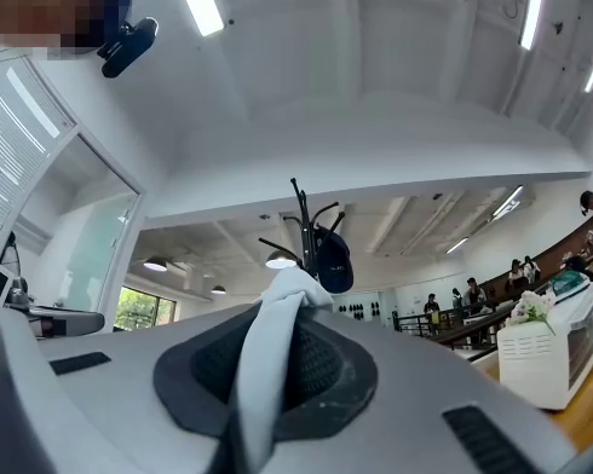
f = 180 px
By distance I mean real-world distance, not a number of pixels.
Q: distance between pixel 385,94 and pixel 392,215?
Around 280 cm.
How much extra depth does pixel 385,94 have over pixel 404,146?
Around 44 cm.
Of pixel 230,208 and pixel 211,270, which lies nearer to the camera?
Pixel 230,208.
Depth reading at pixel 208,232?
Around 428 cm.
